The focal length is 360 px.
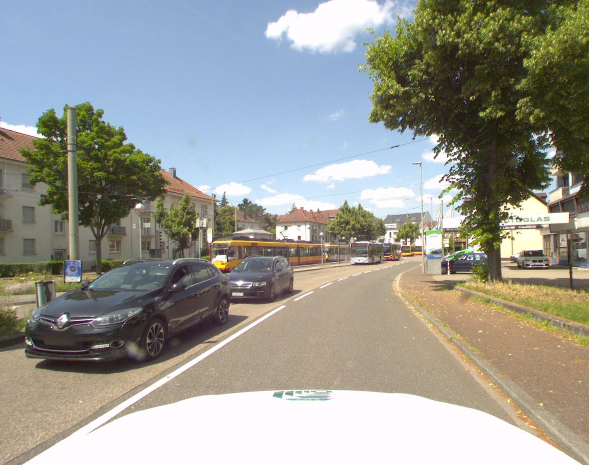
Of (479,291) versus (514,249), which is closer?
(479,291)

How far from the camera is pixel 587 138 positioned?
5.01 m

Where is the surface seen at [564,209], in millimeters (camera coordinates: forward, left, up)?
(30916, -23041, 1855)

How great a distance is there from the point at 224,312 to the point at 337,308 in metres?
3.40

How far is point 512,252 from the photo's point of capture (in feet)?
178

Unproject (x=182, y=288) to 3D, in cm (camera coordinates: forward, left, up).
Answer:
(610, 188, -95)

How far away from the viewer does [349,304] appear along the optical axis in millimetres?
10856

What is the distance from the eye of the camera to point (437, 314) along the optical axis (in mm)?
8497

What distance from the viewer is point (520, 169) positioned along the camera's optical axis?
1503 centimetres

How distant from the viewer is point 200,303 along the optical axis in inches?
273

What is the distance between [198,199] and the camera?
55475 mm

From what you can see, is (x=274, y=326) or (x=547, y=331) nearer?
(x=547, y=331)

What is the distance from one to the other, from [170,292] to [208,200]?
53.0 meters

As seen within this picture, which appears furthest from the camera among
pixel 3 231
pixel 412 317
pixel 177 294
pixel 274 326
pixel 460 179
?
pixel 3 231

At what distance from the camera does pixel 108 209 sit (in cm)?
2649

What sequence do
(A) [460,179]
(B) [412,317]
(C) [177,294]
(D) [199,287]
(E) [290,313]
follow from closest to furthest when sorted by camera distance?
1. (C) [177,294]
2. (D) [199,287]
3. (B) [412,317]
4. (E) [290,313]
5. (A) [460,179]

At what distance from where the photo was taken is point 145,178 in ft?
85.4

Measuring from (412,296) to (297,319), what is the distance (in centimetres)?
552

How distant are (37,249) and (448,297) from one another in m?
36.2

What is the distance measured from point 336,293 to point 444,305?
16.6 ft

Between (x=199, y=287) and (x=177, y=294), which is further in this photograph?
(x=199, y=287)

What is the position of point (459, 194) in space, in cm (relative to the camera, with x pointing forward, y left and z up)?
(1314, -596, 133)

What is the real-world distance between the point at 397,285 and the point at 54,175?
2215cm
